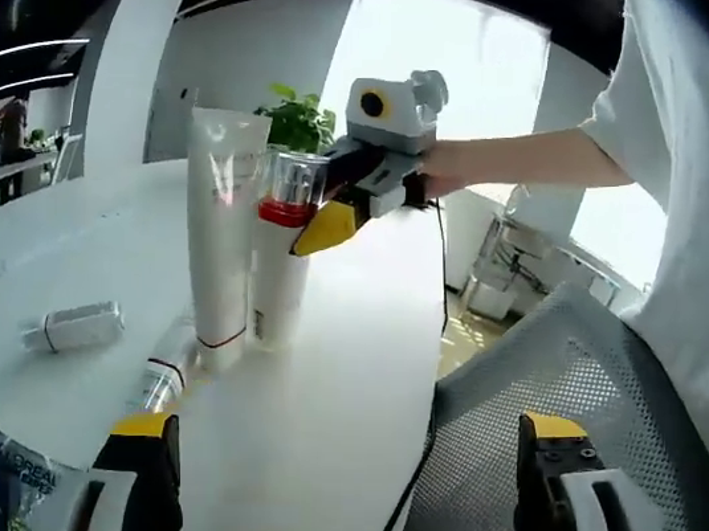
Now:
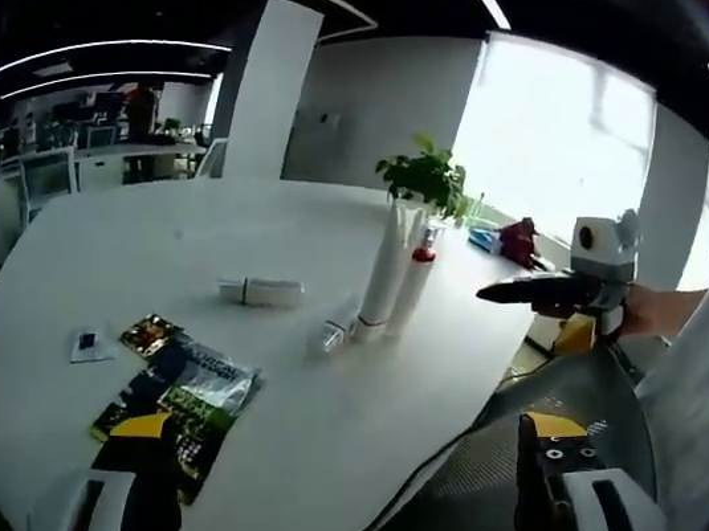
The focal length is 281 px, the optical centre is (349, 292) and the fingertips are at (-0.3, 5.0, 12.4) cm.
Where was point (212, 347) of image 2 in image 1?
[24, 444]
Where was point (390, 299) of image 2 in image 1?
[234, 297]
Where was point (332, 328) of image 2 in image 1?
[157, 371]
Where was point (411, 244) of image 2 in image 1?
[243, 195]
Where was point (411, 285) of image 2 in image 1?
[275, 267]
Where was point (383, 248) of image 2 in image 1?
[191, 211]
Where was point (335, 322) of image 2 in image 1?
[161, 358]
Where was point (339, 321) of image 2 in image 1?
[166, 354]
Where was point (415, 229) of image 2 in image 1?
[259, 171]
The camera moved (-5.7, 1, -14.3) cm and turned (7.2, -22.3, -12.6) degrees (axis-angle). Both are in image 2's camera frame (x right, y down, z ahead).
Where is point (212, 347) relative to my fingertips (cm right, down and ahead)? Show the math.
In image 1: (24, 444)
Lens distortion: too large to triangulate
Estimated depth ≈ 28.5 cm
Right of the camera ≈ -15.3 cm
Down from the camera ≈ 6.2 cm
Offset = (right, down, depth) - fingertips = (-15.3, 6.2, 28.5) - (-0.3, 5.0, 12.4) = (-15.0, 1.2, 16.1) cm
If I closed now, would that point be between the fingertips? no
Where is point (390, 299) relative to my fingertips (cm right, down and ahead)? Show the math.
In image 1: (234, 297)
Lens distortion: too large to triangulate
Estimated depth ≈ 33.8 cm
Right of the camera = (x - centre x) * depth / focal length = (390 - 349) * 33.8 / 281 = 4.9 cm
Down from the camera = (y - centre y) * depth / focal length = (299 - 292) * 33.8 / 281 = 0.8 cm
Offset = (right, down, depth) - fingertips = (4.9, 0.8, 33.8) - (-0.3, 5.0, 12.4) = (5.2, -4.2, 21.4) cm
If I closed now, would that point be between the fingertips? no
